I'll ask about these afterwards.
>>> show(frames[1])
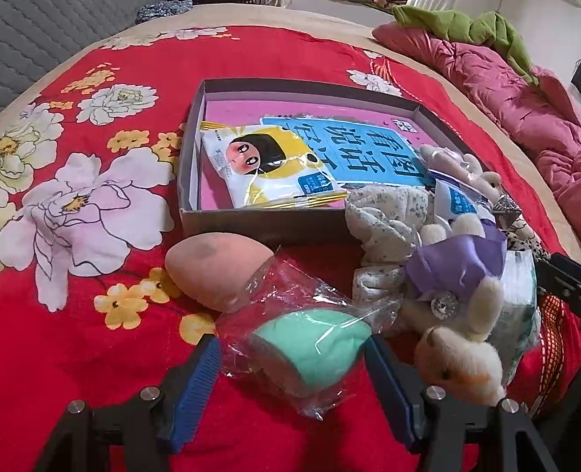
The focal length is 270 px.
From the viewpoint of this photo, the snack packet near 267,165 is 7 inches away.
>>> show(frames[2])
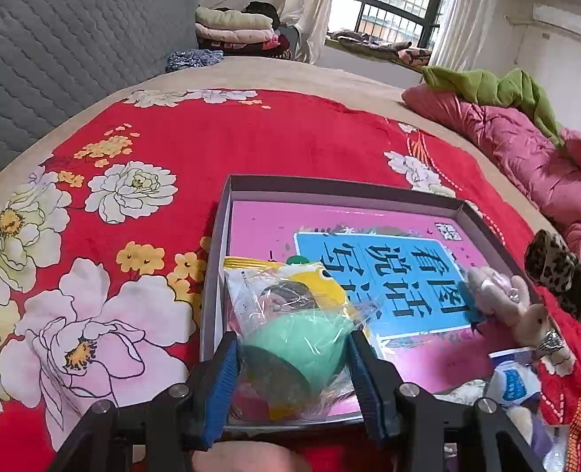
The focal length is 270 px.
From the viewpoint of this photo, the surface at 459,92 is 31 inches away.
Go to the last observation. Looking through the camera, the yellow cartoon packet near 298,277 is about 7 inches away.
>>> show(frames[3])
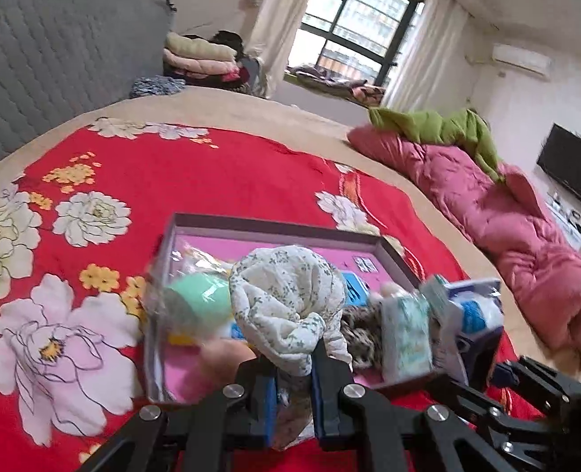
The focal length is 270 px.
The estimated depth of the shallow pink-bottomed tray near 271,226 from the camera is 14 inches.
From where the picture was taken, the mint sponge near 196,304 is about 7 inches away.
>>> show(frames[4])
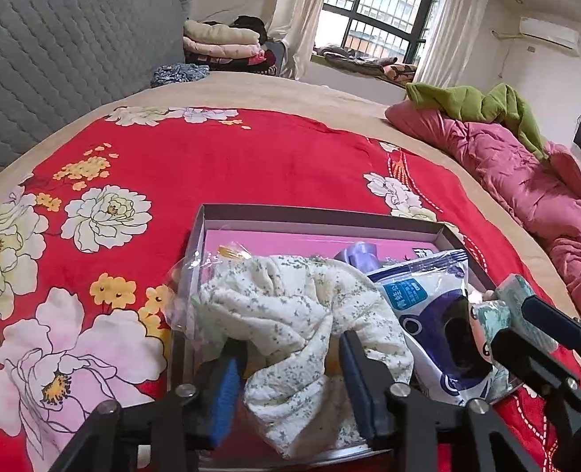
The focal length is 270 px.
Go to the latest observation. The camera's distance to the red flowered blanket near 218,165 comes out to 14 inches.
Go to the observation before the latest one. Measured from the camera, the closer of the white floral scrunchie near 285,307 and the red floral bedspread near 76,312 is the white floral scrunchie.
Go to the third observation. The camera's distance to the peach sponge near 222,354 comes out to 6 inches.
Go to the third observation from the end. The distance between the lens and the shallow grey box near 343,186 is 11 inches.
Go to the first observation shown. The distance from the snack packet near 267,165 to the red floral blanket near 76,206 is 5 inches.
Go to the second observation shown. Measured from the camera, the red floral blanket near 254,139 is 15 inches away.
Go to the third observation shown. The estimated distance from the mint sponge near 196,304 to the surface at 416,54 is 135 inches.
